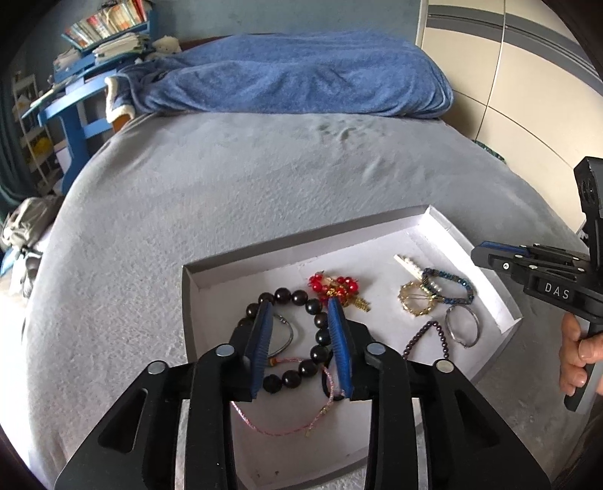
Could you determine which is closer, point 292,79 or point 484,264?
point 484,264

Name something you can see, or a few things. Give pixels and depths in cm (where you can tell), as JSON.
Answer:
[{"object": "thin wire hoop", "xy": [286, 332]}, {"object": "dark wooden-bead bracelet", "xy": [318, 320]}, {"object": "pink braided cord", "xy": [279, 426]}, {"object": "grey bedspread", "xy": [263, 181], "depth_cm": 34.4}]

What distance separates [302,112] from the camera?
2.332 feet

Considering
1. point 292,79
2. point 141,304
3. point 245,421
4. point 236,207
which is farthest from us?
point 292,79

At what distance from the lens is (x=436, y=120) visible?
0.797 metres

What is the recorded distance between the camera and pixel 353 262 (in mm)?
239

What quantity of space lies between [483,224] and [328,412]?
38.4 centimetres

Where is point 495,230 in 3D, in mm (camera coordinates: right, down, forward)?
(346, -33, 306)

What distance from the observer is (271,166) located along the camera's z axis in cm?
37.5

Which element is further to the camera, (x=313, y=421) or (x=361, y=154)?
(x=361, y=154)

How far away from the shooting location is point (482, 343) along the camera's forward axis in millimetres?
172

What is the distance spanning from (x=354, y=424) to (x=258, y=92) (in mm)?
858

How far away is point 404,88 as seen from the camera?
667 millimetres

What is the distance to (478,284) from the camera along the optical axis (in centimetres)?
21.3

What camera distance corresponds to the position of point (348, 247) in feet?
0.826

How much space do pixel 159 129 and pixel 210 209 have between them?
48.4cm

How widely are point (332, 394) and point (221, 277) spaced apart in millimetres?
141

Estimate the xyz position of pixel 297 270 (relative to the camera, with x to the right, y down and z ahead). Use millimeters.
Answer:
(-4, 21, 229)
